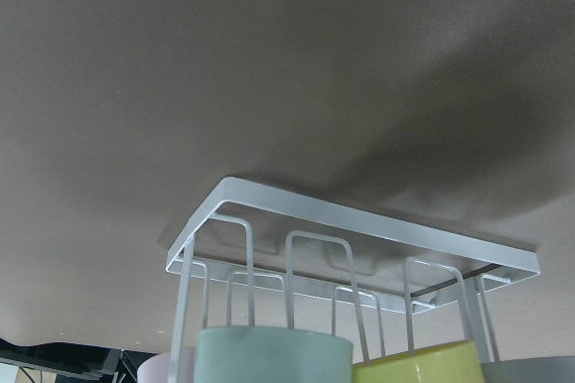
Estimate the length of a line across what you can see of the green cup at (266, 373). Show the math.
Actual size ~ 6.9 cm
Opposite edges: (195, 373), (351, 373)
Size in the image = 351 - 195 = 156 px
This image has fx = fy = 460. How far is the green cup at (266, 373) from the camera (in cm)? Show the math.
Depth = focal length * actual size / size in the image = 460 * 6.9 / 156 = 20.3 cm
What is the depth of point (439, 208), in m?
0.266
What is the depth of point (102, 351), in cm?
75.6
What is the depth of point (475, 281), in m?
0.358
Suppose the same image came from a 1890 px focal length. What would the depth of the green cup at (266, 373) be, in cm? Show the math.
Depth = focal length * actual size / size in the image = 1890 * 6.9 / 156 = 83.6 cm
